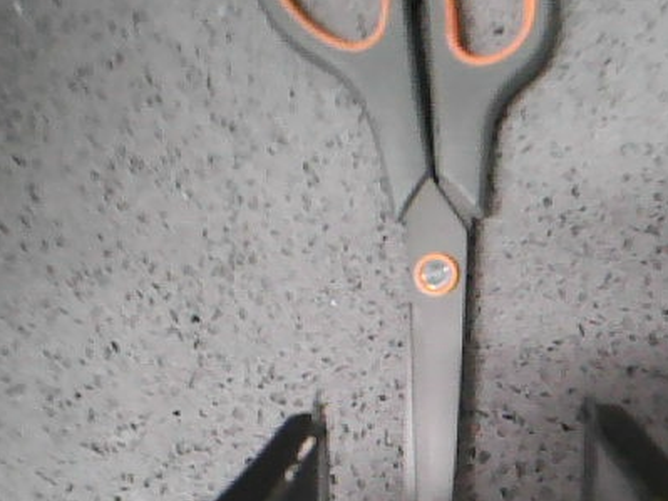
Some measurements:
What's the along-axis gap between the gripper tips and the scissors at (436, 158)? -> 10cm
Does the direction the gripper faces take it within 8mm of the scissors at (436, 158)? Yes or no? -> no
